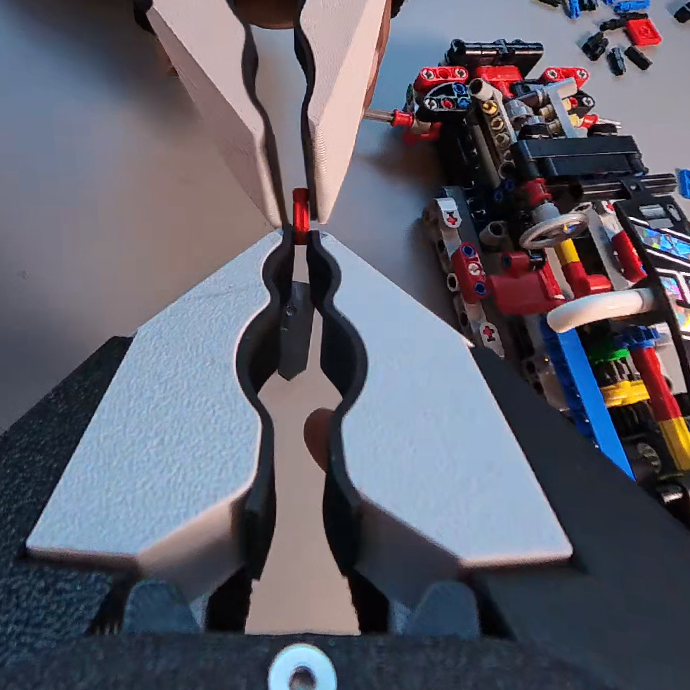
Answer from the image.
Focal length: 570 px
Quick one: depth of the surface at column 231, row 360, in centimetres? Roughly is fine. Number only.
9
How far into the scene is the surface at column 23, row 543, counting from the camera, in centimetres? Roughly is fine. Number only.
6
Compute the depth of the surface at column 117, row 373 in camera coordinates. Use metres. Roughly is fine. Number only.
0.09
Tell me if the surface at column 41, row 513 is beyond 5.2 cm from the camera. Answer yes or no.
Yes
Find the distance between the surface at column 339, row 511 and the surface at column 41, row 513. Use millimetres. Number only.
37
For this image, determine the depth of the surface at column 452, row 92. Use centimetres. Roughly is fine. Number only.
24
